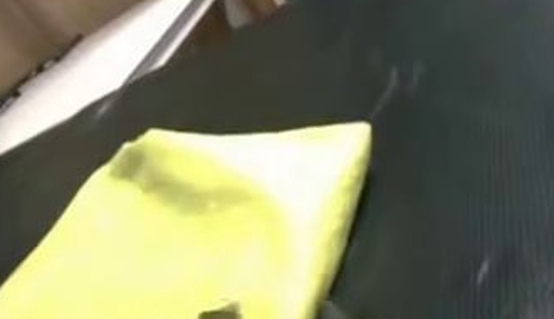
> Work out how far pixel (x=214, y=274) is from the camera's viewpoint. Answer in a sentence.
Pixel (x=214, y=274) appears at a camera distance of 10.6 inches.
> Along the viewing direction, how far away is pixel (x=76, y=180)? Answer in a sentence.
From where the picture was taken, pixel (x=76, y=180) is about 22.9 inches away.
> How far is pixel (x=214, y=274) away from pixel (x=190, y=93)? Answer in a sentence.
In the real scene, pixel (x=214, y=274) and pixel (x=190, y=93) are separated by 12.9 inches, point to point.
